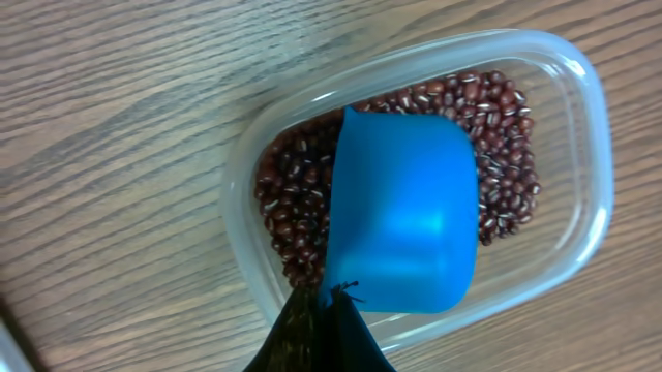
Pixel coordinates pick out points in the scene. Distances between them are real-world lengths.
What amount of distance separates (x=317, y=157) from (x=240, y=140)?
0.199 feet

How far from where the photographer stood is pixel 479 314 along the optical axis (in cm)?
23.7

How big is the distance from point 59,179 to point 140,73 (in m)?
0.072

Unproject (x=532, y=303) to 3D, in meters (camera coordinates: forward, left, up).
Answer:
(0.244, -0.149, -0.087)

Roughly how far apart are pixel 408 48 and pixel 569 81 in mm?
83

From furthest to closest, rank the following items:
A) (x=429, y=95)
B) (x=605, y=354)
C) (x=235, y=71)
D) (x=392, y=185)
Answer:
(x=605, y=354) > (x=235, y=71) > (x=429, y=95) > (x=392, y=185)

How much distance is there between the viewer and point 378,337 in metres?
0.227

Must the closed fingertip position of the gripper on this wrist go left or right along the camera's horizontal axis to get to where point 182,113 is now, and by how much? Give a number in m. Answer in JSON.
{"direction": "left", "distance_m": 0.078}

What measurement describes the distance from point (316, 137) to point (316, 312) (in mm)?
86

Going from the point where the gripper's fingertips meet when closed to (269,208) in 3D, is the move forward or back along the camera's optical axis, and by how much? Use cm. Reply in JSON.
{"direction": "forward", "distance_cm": 4.9}

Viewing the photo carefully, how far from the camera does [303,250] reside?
0.152 meters

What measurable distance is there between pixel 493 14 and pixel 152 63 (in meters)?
0.191

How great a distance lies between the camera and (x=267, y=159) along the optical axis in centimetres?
14.3

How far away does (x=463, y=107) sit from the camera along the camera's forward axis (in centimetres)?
15.8

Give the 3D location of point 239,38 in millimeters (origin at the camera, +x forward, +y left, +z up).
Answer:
(176, 47, 77)

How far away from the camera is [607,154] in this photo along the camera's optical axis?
5.52 inches

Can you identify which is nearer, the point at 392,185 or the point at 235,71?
the point at 392,185

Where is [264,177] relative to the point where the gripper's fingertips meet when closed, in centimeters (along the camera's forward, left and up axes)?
(4.6, 2.7, 3.8)

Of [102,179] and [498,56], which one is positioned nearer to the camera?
[498,56]

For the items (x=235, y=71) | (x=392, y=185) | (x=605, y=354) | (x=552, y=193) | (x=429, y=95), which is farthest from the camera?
(x=605, y=354)

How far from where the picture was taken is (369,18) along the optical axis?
0.599ft

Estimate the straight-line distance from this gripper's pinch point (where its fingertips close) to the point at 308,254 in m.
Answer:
0.058

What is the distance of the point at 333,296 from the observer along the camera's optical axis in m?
0.086

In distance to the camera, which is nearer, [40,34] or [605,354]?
[40,34]

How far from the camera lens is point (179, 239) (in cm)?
19.6

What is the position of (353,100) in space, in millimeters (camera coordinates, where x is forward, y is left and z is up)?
(152, -11, 38)

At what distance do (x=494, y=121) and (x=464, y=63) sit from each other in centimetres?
3.4
